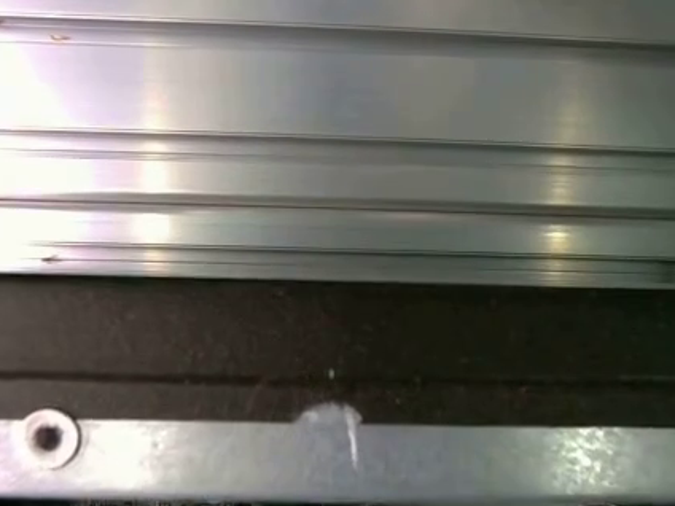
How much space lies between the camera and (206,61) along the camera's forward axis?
22.8cm

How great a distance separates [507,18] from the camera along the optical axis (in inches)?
9.10

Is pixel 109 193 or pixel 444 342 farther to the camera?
pixel 109 193

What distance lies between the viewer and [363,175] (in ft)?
0.764

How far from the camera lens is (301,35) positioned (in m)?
0.228

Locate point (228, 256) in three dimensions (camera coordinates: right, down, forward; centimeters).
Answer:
(-4.0, 0.2, 23.2)

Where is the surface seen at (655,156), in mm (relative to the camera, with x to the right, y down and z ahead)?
(118, -36, 235)

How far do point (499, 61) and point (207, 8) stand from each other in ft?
0.345

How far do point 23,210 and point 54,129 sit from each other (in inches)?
1.24

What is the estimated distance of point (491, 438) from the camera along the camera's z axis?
52 mm

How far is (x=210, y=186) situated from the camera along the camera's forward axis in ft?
0.759

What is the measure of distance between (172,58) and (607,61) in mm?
157

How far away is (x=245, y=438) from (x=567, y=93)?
21.6 cm

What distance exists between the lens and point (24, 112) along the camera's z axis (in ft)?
0.744

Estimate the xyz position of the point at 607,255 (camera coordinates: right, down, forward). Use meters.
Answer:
(0.101, 0.001, 0.234)

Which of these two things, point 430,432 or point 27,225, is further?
point 27,225

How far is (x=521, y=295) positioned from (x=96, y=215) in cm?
20.6

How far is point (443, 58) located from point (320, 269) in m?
0.088

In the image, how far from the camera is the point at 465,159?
0.234 m

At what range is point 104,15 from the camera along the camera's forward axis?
0.741 feet

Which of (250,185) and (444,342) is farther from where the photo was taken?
(250,185)
